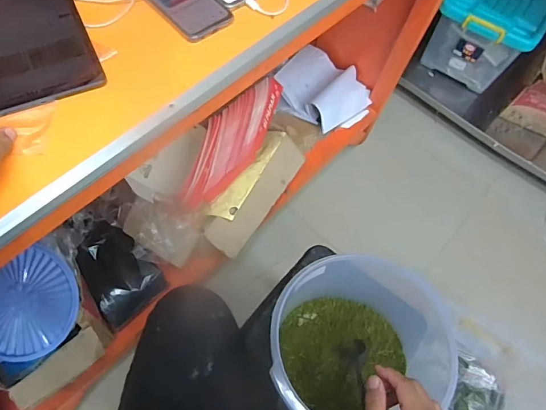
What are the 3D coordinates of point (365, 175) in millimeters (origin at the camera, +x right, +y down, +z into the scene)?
(470, -147, 2059)

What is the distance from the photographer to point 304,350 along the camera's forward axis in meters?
0.68

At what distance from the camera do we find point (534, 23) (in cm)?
151.1

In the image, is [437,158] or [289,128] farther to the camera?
[437,158]

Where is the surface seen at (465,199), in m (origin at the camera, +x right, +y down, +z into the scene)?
(0.889, -0.020, 1.876)

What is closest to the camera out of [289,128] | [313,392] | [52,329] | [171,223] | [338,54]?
[313,392]

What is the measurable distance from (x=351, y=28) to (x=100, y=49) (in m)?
1.08

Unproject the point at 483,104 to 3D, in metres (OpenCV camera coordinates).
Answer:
(0.883, -0.423, 1.739)

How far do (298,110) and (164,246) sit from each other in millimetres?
669

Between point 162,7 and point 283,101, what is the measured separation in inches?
31.21

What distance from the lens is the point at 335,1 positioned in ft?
2.12

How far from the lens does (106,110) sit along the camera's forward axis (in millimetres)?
507

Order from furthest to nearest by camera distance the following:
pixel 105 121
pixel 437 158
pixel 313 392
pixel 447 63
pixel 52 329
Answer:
pixel 437 158 > pixel 447 63 > pixel 52 329 > pixel 313 392 > pixel 105 121

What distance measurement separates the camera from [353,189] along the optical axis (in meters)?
2.11

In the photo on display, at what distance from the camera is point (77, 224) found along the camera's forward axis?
1006mm

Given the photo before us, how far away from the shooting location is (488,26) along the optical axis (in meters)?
1.46

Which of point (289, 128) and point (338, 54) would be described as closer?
point (289, 128)

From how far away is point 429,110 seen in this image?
179.1 cm

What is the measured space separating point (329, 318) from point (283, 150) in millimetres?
569

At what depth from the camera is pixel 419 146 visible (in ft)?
6.25

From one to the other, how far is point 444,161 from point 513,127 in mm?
290

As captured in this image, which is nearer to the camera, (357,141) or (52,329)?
(52,329)

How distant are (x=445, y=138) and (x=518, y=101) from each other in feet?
0.98
